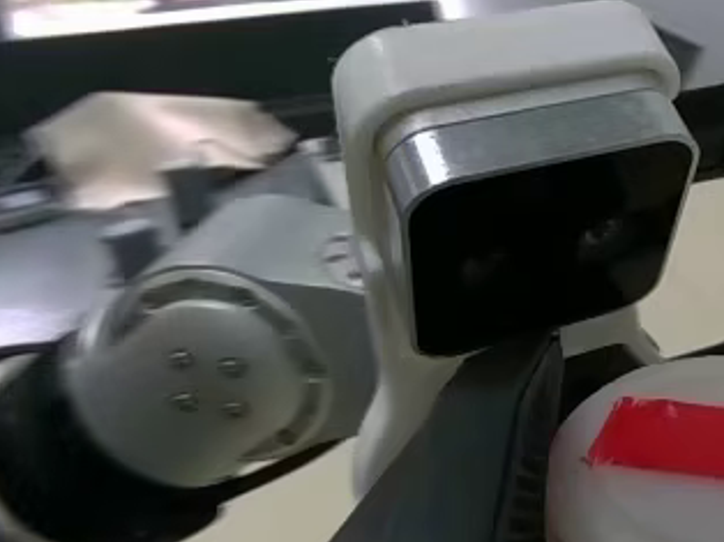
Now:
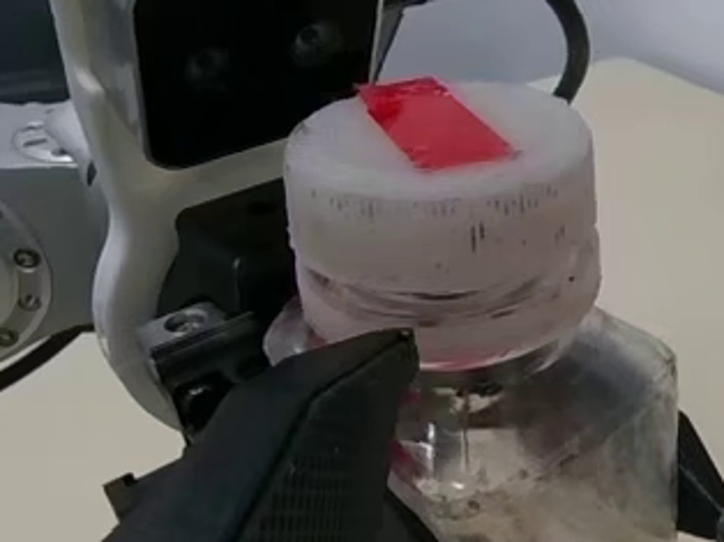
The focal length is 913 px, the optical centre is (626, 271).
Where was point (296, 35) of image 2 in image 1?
[585, 231]
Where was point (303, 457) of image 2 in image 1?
on the gripper
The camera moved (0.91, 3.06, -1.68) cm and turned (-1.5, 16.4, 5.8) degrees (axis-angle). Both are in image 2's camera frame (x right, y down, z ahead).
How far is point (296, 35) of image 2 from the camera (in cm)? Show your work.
In image 1: (585, 231)
Lens distortion: small
Corrected for the turn = (585, 231) rotated by (1.5, -16.4, -5.8) degrees = (307, 222)
Shift in y = 222 - 35 = 187 px
Pixels from centre = 222 - 271 = -49 px
Depth = (focal length * move down - pixels from centre * move ahead) / shift = (913 * 3.06 - (-49) * (-1.68)) / 187 = (2793.78 - 82.32) / 187 = 2711.46 / 187 = 14.5 cm
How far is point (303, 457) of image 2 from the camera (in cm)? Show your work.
In image 1: it moves with the camera, so can't triangulate
Depth by eye ≈ 7.1 cm
